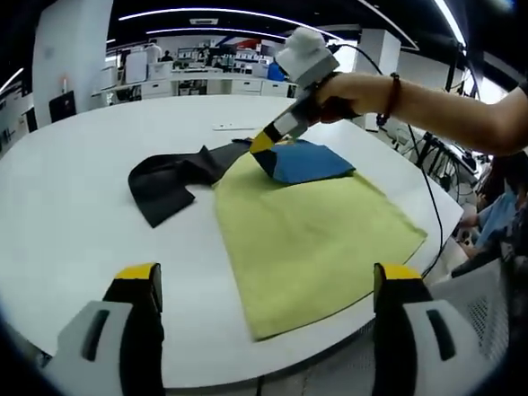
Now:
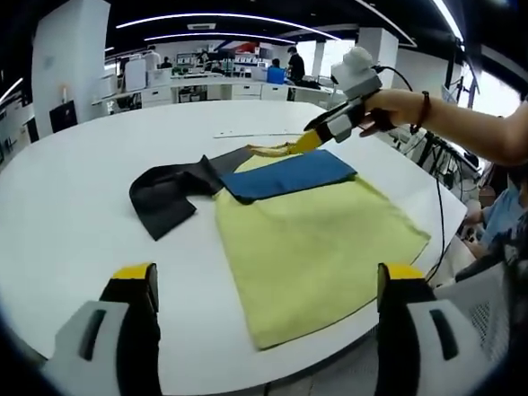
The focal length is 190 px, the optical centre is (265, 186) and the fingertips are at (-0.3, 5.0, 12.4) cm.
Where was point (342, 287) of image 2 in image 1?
[339, 280]
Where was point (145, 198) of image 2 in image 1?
[143, 185]
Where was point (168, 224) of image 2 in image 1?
[166, 211]
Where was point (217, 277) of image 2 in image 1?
[215, 266]
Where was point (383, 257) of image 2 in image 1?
[380, 252]
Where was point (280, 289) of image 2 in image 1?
[278, 279]
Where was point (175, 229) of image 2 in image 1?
[173, 216]
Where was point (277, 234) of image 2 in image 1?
[275, 225]
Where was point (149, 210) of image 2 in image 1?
[148, 198]
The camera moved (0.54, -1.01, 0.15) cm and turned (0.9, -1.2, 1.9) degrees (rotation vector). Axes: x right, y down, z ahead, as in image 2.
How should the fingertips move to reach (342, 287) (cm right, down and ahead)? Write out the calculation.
In image 1: (339, 280)
Lens distortion: too large to triangulate
Depth by eye ≈ 20.8 cm
Right of the camera ≈ 10.1 cm
Down from the camera ≈ 13.3 cm
From the fingertips = (right, down, depth) - fingertips = (10.1, 13.3, 20.8) - (-0.3, 5.0, 12.4) = (10.4, 8.3, 8.4) cm
Is that point where the fingertips would close? no
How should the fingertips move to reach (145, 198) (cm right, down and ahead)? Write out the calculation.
In image 1: (143, 185)
Lens distortion: too large to triangulate
Depth by eye ≈ 27.7 cm
Right of the camera ≈ -20.6 cm
Down from the camera ≈ 2.0 cm
From the fingertips = (right, down, depth) - fingertips = (-20.6, 2.0, 27.7) - (-0.3, 5.0, 12.4) = (-20.3, -3.0, 15.3) cm
Is that point where the fingertips would close? no
